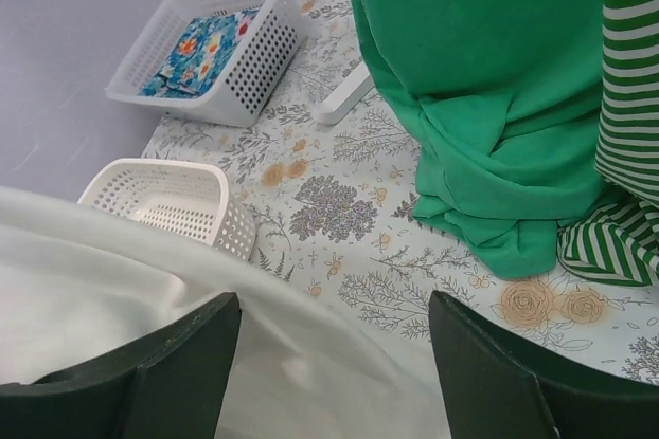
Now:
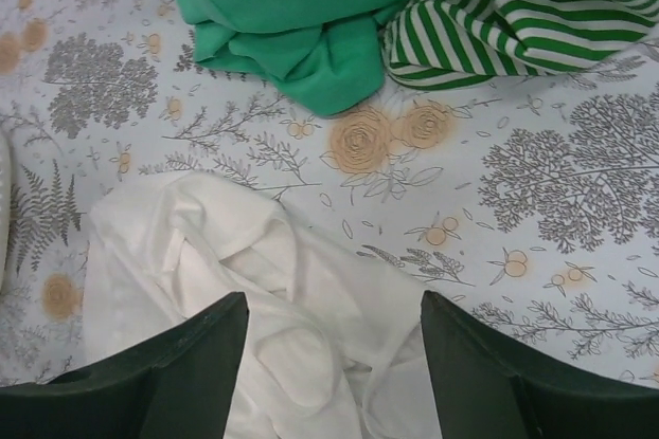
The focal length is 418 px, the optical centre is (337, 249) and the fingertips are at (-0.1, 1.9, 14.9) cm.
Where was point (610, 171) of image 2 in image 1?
out of view
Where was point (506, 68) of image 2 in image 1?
out of view
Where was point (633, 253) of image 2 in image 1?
out of view
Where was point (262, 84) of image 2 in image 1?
[456, 242]
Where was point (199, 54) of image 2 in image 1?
[418, 212]
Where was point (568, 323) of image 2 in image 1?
out of view
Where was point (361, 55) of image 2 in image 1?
[542, 245]
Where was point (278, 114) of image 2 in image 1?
[463, 266]
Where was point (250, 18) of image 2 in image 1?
[470, 206]
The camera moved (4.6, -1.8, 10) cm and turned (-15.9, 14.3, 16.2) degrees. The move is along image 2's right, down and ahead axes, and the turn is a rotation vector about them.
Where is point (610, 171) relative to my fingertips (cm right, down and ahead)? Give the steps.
In image 1: out of view, so can't triangulate
Estimated depth ≈ 21.8 cm
Right of the camera ≈ 14.5 cm
Down from the camera ≈ -4.1 cm
Offset = (right, down, depth) − fingertips = (14.5, -4.1, 21.8) − (-0.1, 1.9, 14.9) = (14.6, -6.0, 6.9) cm
Would the fingertips close on that exact spot? no
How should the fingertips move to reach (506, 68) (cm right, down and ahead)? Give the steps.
In image 1: out of view, so can't triangulate
Estimated depth ≈ 22.5 cm
Right of the camera ≈ 9.2 cm
Down from the camera ≈ -9.9 cm
Offset = (right, down, depth) − fingertips = (9.2, -9.9, 22.5) − (-0.1, 1.9, 14.9) = (9.3, -11.8, 7.6) cm
Would the fingertips close on that exact spot? no
